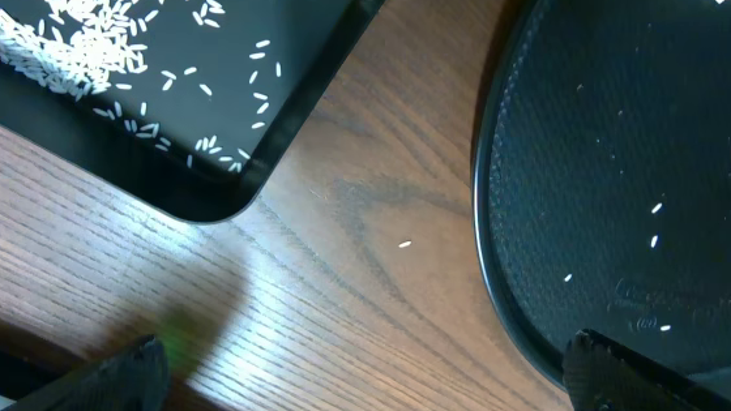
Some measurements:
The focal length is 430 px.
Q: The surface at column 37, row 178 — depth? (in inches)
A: Somewhere near 8.0 in.
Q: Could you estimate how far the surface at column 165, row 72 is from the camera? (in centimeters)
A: I'd say 19.3 cm.
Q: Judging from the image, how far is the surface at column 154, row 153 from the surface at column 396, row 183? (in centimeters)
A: Best guess: 12.1 cm.
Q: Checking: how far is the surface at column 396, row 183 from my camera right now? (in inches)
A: Looks like 9.0 in.
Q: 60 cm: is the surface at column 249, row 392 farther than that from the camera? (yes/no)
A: no
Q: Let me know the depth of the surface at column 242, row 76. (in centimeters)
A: Around 19.9 cm.
